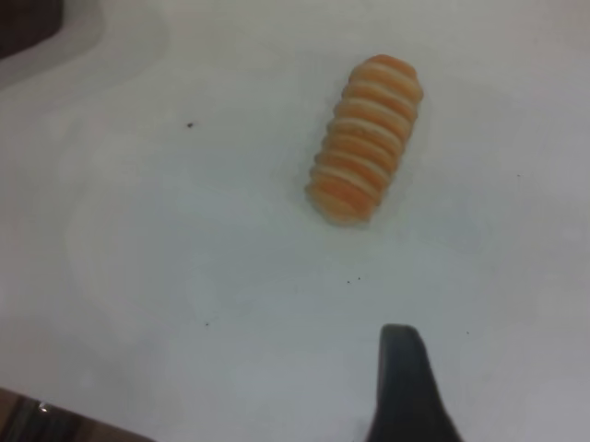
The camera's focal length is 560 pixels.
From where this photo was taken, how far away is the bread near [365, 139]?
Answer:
From the lens, the bread near [365, 139] is about 42.3 cm away.
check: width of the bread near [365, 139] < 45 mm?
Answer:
Nope
